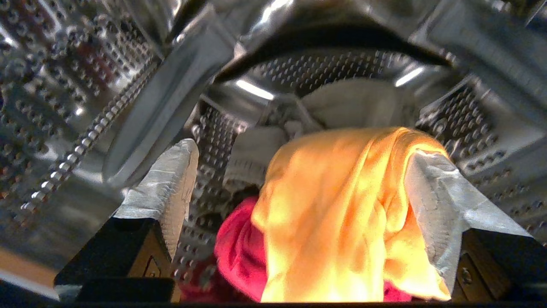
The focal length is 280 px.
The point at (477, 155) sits 14 in from the camera.
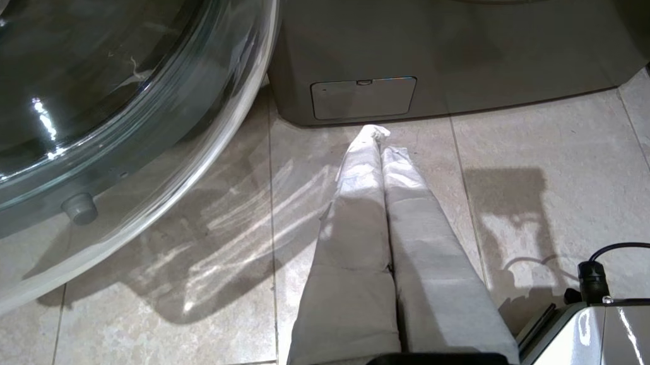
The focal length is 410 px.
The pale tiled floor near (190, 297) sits 26 in from the camera.
